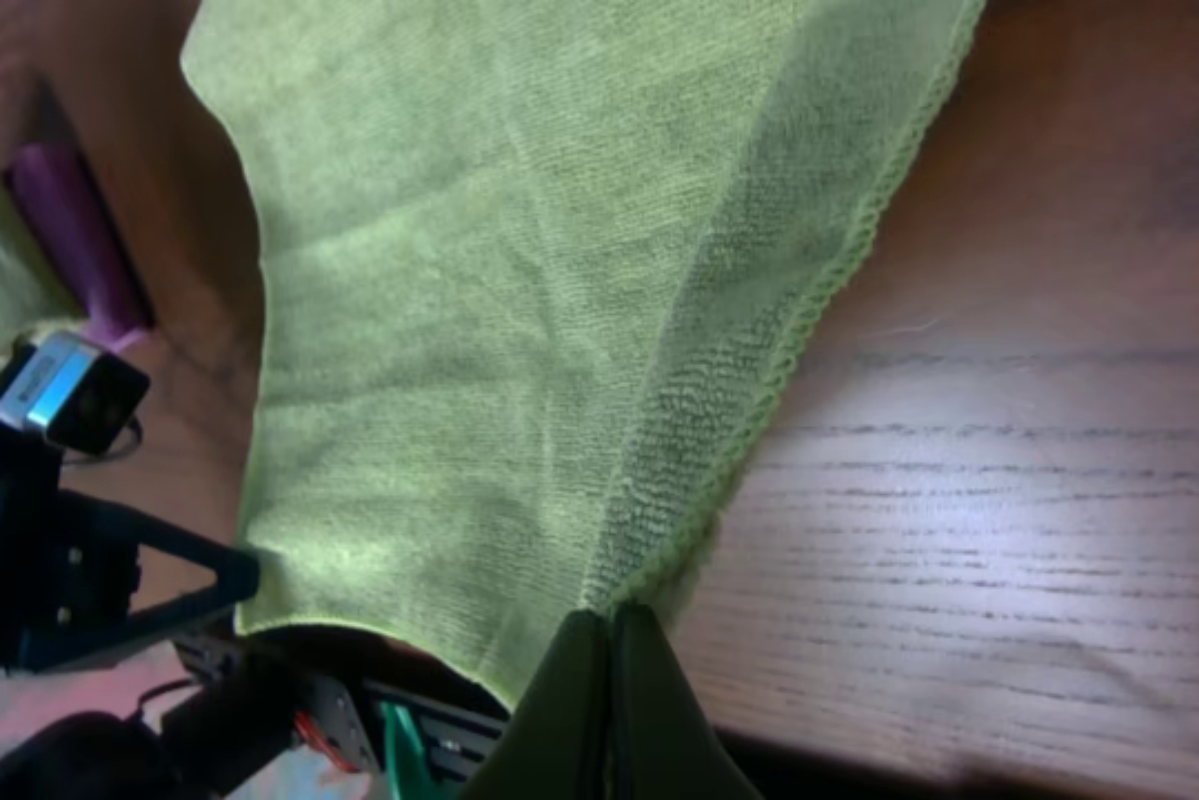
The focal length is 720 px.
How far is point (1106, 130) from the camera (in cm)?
14.4
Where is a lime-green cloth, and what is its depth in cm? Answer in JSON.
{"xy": [571, 181], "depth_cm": 20.3}
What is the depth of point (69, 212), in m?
0.414
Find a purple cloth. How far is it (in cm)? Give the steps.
Location: (47, 178)
Opposite edges: (31, 146), (129, 342)
Apparent size = √((129 − 31)² + (342 − 146)²) = 219 px
Physical size ≈ 12.1 cm
Distance from the camera = focal length × physical size ÷ apparent size = 720 × 12.1 ÷ 219 = 39.8 cm
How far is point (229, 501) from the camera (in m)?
0.469
